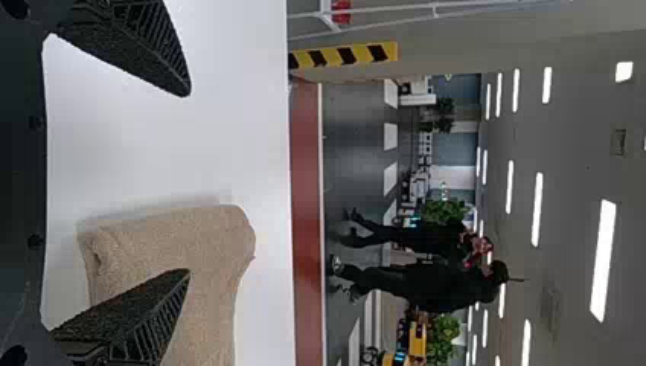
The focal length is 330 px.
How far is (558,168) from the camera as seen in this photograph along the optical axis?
4.79m

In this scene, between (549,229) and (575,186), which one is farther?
(549,229)

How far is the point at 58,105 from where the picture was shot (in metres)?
0.23

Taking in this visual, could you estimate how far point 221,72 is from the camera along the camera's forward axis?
39.5 centimetres

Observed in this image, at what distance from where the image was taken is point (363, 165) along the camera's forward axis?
4881 millimetres

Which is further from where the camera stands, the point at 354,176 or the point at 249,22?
the point at 354,176

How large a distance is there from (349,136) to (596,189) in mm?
2824

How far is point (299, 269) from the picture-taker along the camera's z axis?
2.88 metres

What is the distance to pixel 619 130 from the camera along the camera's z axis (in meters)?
3.14

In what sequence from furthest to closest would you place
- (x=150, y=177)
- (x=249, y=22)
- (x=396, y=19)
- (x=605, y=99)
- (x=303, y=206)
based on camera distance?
(x=605, y=99) > (x=303, y=206) > (x=396, y=19) > (x=249, y=22) > (x=150, y=177)

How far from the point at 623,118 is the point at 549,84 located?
98.59 inches

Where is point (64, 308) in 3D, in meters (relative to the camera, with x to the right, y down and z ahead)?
(-0.191, 0.094, 0.241)

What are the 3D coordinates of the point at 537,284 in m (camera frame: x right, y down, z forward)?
(3.596, 1.729, 5.496)

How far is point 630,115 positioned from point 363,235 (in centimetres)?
334.5

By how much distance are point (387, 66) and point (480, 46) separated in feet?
1.96

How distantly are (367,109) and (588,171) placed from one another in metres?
2.89

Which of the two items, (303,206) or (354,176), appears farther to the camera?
(354,176)

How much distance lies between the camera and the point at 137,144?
0.961 ft

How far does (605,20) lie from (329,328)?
343.8 cm

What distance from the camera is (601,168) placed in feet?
11.61

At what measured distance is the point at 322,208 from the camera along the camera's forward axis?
331.3cm

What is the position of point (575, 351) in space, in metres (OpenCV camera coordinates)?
(3.031, 2.044, 3.930)

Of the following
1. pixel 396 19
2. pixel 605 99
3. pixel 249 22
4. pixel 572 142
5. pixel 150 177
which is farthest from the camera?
pixel 572 142
